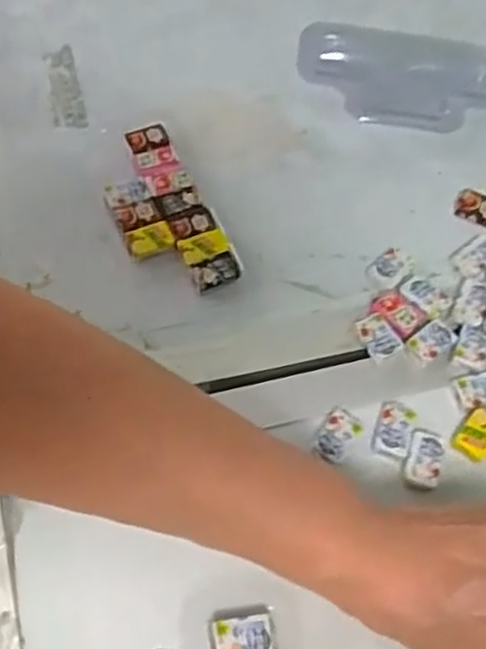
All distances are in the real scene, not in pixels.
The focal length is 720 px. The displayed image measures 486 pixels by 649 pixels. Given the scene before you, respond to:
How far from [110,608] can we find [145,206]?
0.711 feet

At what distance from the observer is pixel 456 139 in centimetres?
47.0

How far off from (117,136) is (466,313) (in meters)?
0.23

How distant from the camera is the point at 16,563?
0.32m

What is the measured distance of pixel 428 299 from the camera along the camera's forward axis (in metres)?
0.40

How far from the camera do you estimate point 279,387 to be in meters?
0.38

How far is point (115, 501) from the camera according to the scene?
10.23 inches

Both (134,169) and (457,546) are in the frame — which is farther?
(134,169)

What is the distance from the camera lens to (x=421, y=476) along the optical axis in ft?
1.16

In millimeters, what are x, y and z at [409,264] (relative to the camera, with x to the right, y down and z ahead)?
(94, -34, 413)

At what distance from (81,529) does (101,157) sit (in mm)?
221

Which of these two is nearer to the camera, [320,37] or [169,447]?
[169,447]

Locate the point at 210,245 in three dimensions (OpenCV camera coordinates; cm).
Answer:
(-1.9, -4.4, 40.4)

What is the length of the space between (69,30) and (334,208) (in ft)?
0.72

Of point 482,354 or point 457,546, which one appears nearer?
point 457,546

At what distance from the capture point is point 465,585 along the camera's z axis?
0.28 m

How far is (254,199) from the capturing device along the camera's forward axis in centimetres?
42.8

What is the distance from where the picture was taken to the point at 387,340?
0.39 meters

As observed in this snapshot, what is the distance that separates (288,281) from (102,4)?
0.25 m

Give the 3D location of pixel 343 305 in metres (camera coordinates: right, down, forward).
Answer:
(0.056, -0.011, 0.407)

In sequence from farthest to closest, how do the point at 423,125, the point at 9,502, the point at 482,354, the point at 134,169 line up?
the point at 423,125 → the point at 134,169 → the point at 482,354 → the point at 9,502

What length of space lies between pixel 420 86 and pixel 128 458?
1.134 ft

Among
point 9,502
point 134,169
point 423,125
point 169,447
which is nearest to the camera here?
point 169,447
